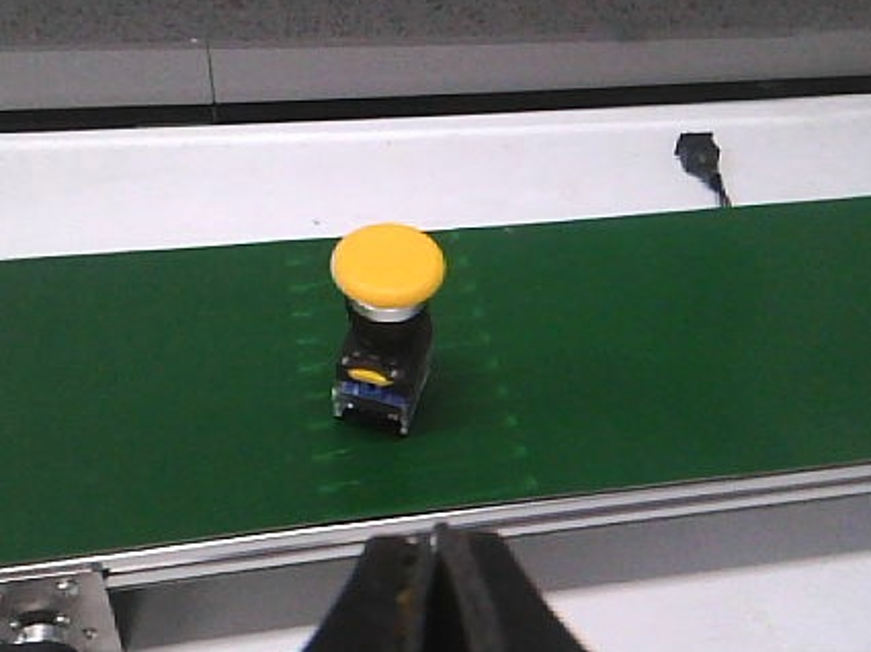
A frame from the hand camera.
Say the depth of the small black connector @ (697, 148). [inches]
About 23.7 in
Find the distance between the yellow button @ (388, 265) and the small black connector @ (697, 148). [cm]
About 34.4 cm
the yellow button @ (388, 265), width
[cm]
About 3.6 cm
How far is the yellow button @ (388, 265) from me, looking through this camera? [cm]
About 32.3 cm
